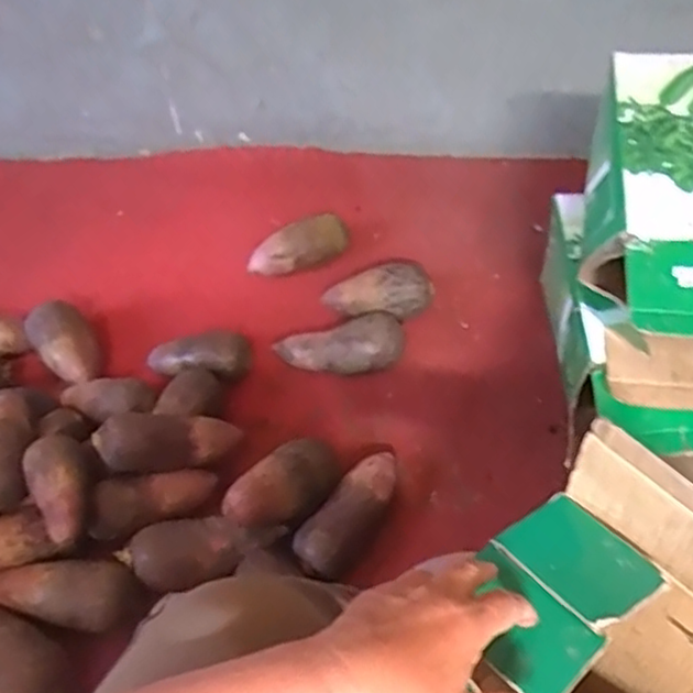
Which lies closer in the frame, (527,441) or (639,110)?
(639,110)

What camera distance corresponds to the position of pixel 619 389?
653 mm

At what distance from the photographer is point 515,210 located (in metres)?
1.214

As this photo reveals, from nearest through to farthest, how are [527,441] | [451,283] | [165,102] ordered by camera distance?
1. [527,441]
2. [451,283]
3. [165,102]

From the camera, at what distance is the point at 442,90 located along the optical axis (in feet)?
4.208

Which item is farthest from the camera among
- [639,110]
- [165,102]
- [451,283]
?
[165,102]

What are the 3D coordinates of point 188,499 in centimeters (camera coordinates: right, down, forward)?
(-19.3, 18.8, 89.8)

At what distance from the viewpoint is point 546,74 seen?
1.213 metres

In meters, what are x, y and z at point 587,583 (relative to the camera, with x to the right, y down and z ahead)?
(0.145, 0.142, 0.439)

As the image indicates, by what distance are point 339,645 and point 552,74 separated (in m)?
1.109

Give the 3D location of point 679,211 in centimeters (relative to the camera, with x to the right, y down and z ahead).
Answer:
(28.2, -11.4, 62.1)

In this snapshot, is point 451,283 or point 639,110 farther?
point 451,283

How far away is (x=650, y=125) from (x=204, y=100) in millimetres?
837

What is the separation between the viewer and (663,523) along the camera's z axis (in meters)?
0.435

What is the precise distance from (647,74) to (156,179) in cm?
82.8

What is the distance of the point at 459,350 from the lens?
105.7 centimetres

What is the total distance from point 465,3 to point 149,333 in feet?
2.399

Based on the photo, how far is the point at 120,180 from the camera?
1.249 metres

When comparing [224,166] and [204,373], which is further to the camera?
[224,166]

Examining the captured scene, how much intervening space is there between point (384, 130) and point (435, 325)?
0.441m

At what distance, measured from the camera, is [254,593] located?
1.270 feet

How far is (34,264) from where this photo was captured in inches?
45.01

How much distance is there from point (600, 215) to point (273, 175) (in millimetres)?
755
